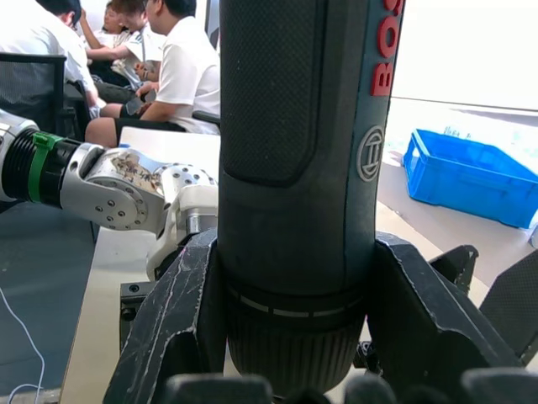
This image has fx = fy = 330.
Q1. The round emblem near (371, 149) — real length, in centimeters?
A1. 1.1 centimeters.

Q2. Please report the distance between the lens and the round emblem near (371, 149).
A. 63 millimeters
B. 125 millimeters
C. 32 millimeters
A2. A.

